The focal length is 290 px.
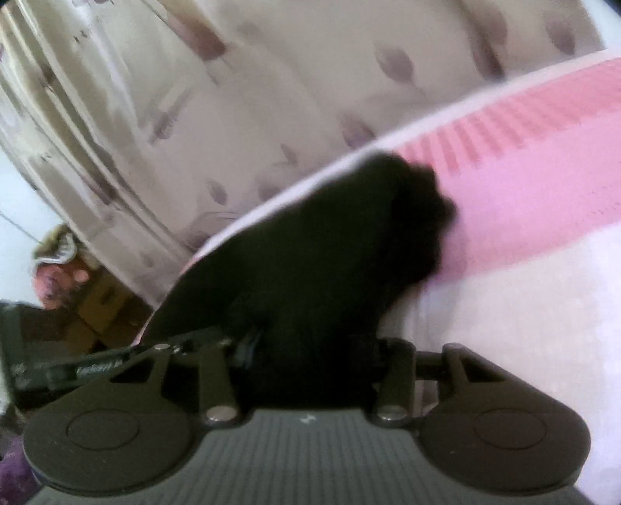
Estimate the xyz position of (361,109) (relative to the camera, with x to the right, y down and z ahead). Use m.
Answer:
(0.103, -0.268, 0.461)

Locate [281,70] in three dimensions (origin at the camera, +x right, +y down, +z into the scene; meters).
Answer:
(-0.041, -0.345, 0.447)

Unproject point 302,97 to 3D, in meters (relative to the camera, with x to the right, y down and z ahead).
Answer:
(-0.002, -0.299, 0.475)

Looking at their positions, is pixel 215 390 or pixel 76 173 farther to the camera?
pixel 76 173

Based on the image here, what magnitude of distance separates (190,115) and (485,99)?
58.8 centimetres

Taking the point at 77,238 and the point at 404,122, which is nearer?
the point at 404,122

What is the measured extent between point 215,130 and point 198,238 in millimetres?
331

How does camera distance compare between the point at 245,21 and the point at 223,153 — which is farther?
the point at 223,153

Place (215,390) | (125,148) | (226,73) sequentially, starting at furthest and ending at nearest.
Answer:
(125,148)
(226,73)
(215,390)

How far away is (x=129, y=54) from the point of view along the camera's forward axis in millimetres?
467

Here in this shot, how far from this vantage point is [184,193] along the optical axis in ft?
2.347

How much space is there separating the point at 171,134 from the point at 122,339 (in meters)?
0.812

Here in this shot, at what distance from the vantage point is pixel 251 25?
0.394m

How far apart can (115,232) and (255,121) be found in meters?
0.728

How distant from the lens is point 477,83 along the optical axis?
35.0 centimetres

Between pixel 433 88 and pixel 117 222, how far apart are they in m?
0.981

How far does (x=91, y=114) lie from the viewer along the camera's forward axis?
535 millimetres

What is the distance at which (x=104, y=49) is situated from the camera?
454 millimetres

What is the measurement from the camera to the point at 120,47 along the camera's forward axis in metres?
0.452

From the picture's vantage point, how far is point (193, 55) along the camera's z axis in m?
0.457

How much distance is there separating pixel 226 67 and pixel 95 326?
1.012 metres

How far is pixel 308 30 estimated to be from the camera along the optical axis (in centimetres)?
38.3

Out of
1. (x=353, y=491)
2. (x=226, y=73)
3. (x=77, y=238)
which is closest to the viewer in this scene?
(x=353, y=491)
